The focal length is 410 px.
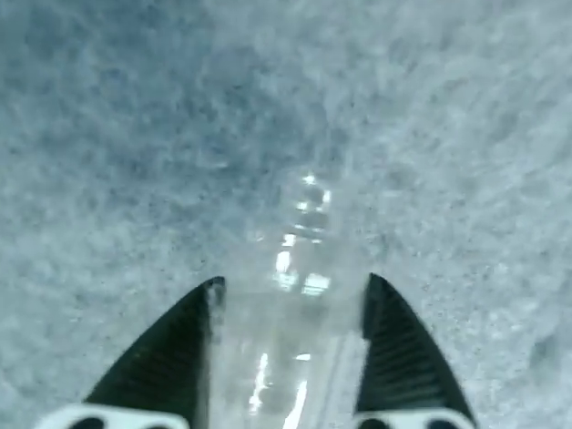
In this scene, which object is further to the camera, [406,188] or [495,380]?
[495,380]

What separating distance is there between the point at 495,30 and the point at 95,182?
12.5 centimetres

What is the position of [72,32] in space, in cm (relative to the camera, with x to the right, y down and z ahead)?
(-5.8, -5.0, 11.4)

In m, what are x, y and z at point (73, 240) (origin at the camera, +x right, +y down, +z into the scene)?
(-0.071, 0.009, 0.139)

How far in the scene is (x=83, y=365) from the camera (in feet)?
0.523

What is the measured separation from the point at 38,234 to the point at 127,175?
0.126ft

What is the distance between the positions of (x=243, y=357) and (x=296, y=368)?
1.9cm

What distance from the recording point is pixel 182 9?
111 mm

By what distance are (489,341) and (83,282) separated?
5.78 inches

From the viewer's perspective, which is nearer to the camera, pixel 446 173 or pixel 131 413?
pixel 131 413

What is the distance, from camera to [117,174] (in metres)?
0.129

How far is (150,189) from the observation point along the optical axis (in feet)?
0.429

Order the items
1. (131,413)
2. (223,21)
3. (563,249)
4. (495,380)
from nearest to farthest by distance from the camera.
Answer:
(131,413), (223,21), (563,249), (495,380)

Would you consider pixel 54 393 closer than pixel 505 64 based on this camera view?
No

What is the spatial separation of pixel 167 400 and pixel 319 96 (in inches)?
3.38

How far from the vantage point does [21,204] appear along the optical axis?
0.440 ft

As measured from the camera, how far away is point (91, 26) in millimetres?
113

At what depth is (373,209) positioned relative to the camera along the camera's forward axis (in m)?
0.131

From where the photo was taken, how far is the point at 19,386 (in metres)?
0.165

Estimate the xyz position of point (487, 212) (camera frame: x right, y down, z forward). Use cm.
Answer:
(6.4, -0.1, 13.0)

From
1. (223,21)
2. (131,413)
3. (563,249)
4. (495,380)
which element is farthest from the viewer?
(495,380)

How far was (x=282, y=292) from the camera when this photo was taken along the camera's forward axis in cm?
13.9
